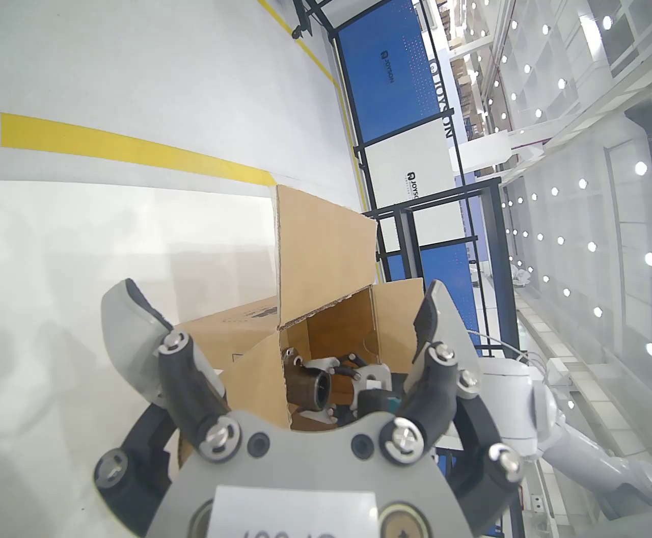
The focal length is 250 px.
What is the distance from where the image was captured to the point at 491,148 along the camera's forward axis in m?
3.65

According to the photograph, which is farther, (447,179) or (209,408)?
(447,179)

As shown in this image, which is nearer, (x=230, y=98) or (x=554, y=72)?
(x=230, y=98)

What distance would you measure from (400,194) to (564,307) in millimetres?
4042

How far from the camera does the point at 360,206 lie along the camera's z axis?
286.9 cm

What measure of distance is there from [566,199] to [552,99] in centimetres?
153.3

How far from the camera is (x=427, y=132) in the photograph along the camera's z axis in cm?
262.8

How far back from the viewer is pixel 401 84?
2.70m

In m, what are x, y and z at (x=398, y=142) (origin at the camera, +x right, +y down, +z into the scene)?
(1.012, -1.529, 2.803)

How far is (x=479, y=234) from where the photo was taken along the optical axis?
2.61 m

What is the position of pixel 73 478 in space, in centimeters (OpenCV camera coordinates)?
(-21.1, 18.1, 18.8)

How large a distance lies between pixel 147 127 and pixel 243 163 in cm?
49.5

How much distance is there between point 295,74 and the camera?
203.0cm

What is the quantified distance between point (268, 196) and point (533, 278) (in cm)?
567.1

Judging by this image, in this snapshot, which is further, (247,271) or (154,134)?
(154,134)

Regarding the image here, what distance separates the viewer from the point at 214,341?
0.783ft

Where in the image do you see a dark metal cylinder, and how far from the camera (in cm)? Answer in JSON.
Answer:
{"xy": [311, 389], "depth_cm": 30.2}

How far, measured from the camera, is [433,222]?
2.79 m
